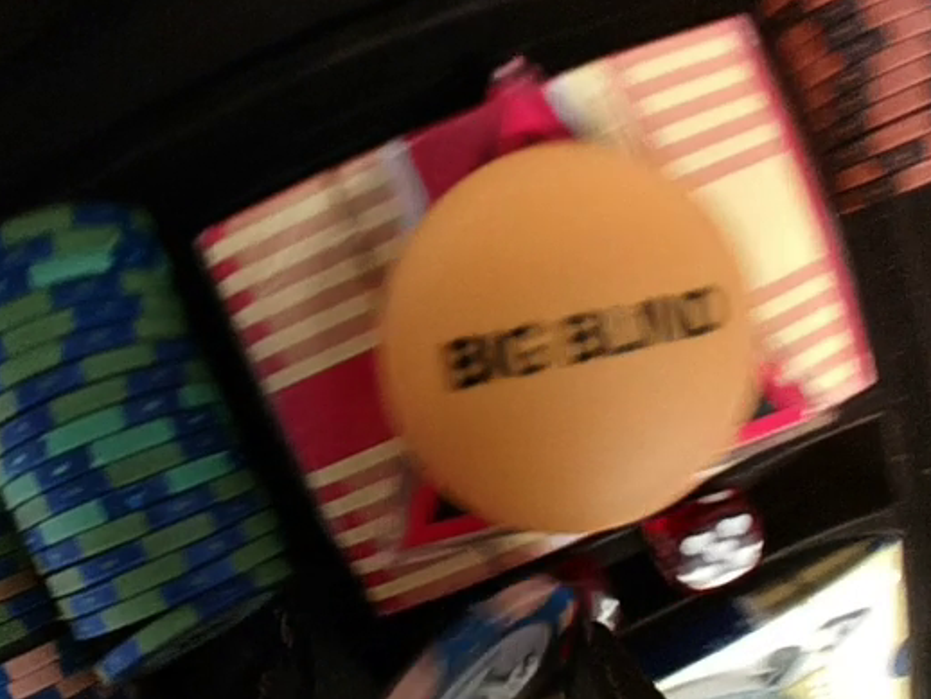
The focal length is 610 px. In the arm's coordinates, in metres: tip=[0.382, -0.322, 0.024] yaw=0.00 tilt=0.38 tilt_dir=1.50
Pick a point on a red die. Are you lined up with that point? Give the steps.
Red die: at (707, 539)
Going straight down, the gripper lands at: (440, 651)
Offset right in the picture ≈ 0.045 m
Offset up in the picture ≈ 0.019 m
Picture right, in the arm's axes = (cos(yaw), sin(yaw)) = (cos(0.00), sin(0.00)) = (1.000, 0.000)
Picture up, in the arm's axes = (-sin(yaw), cos(yaw)) = (0.000, 1.000)
Move = offset right × picture right + offset up × picture up = 0.045 × (1.000, 0.000) + 0.019 × (0.000, 1.000) = (0.045, 0.019) m
Goal = tip + move = (0.382, -0.322) + (0.045, 0.019) = (0.427, -0.303) m
Length of the move = √(0.045² + 0.019²) = 0.049 m
Lined up (within 0.02 m)? 0.049 ≥ 0.02, so no
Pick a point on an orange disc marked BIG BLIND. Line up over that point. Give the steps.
Orange disc marked BIG BLIND: at (570, 336)
Going straight down, the gripper lands at: (440, 651)
Offset right in the picture ≈ 0.015 m
Offset up in the picture ≈ 0.054 m
Picture right, in the arm's axes = (cos(yaw), sin(yaw)) = (cos(0.00), sin(0.00)) = (1.000, 0.000)
Picture up, in the arm's axes = (-sin(yaw), cos(yaw)) = (0.000, 1.000)
Move = offset right × picture right + offset up × picture up = 0.015 × (1.000, 0.000) + 0.054 × (0.000, 1.000) = (0.015, 0.054) m
Goal = tip + move = (0.382, -0.322) + (0.015, 0.054) = (0.397, -0.268) m
Length of the move = √(0.015² + 0.054²) = 0.056 m
Lined up before moving (within 0.02 m)? 0.056 ≥ 0.02, so no
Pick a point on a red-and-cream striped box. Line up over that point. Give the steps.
Red-and-cream striped box: at (301, 279)
Going straight down, the gripper lands at: (440, 651)
Offset right in the picture ≈ -0.019 m
Offset up in the picture ≈ 0.061 m
Picture right, in the arm's axes = (cos(yaw), sin(yaw)) = (cos(0.00), sin(0.00)) = (1.000, 0.000)
Picture up, in the arm's axes = (-sin(yaw), cos(yaw)) = (0.000, 1.000)
Move = offset right × picture right + offset up × picture up = -0.019 × (1.000, 0.000) + 0.061 × (0.000, 1.000) = (-0.019, 0.061) m
Goal = tip + move = (0.382, -0.322) + (-0.019, 0.061) = (0.363, -0.261) m
Length of the move = √((-0.019)² + 0.061²) = 0.064 m
Lined up before moving (within 0.02 m)? 0.064 ≥ 0.02, so no
